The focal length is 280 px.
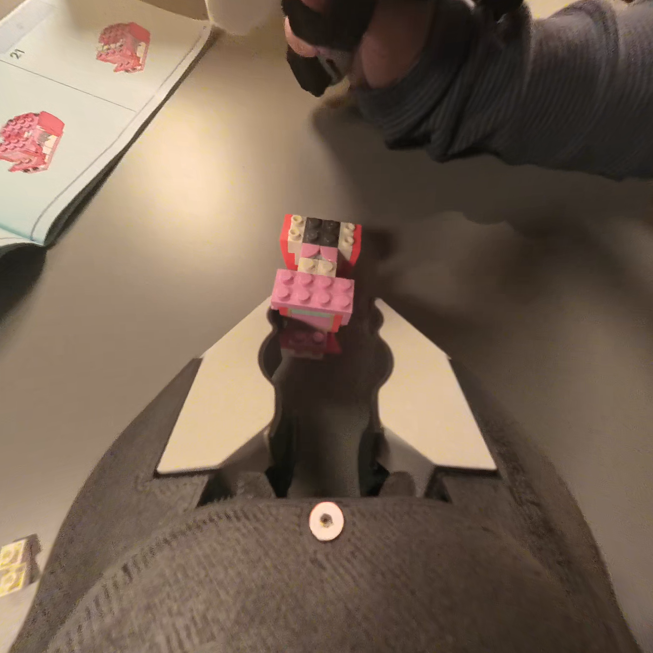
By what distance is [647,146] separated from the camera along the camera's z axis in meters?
0.174

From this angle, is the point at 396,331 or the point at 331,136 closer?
the point at 396,331

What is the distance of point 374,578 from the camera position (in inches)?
1.70

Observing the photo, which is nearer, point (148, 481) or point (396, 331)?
point (148, 481)

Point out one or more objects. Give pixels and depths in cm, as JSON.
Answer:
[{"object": "booklet", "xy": [66, 120], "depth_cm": 17.5}, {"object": "grey table", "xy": [175, 247], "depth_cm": 15.8}]

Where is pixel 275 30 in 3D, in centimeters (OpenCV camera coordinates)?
(-3.9, -22.4, 21.6)

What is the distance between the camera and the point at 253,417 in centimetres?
7.4

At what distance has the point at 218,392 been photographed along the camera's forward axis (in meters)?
0.081

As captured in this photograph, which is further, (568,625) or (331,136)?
(331,136)

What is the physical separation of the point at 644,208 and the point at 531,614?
0.278m

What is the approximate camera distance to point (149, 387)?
0.136 meters

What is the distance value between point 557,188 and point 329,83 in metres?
0.169

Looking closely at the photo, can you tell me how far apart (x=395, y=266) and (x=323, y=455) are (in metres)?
0.111

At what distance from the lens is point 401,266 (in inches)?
6.58

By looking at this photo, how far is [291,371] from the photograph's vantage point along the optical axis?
14.4cm

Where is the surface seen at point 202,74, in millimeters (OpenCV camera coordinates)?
(-85, -174, 197)

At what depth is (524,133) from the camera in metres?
0.173

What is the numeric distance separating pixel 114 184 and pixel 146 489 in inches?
7.10
